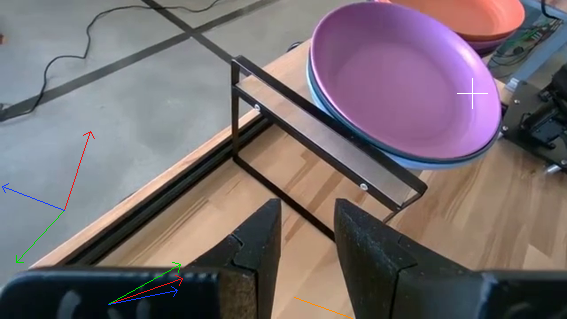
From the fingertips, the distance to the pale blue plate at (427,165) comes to 16.5 centimetres.
